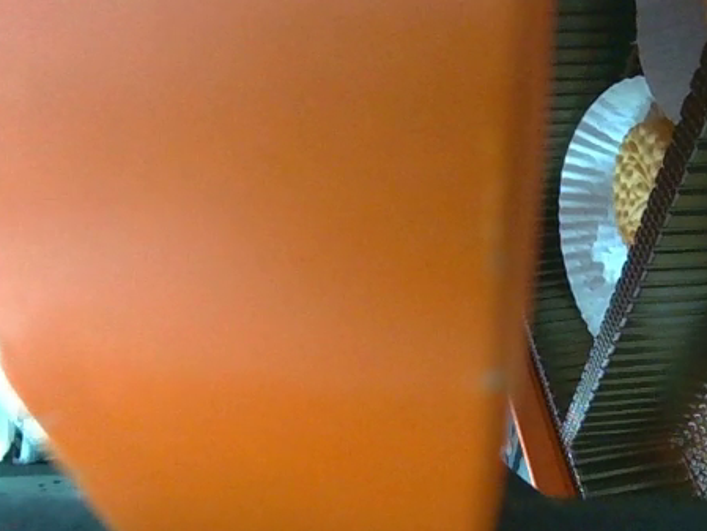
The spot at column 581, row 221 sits 264 mm from the camera.
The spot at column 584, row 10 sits 229 mm from the camera.
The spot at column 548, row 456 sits 237 mm from the camera.
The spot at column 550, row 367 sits 265 mm from the camera.
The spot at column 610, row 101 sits 240 mm from the camera.
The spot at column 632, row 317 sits 187 mm from the camera.
